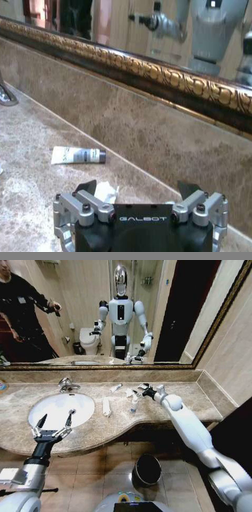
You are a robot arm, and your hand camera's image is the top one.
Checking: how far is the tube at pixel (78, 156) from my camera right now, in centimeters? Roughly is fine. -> The depth is 37 cm.
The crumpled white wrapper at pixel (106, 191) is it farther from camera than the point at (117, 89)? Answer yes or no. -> no
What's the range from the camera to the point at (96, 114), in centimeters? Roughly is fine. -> It's about 42 cm away.
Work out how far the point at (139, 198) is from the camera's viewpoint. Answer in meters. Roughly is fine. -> Roughly 0.32 m.
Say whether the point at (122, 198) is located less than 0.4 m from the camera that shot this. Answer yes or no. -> yes
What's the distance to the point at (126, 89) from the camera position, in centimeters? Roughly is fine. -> Maybe 36 cm.
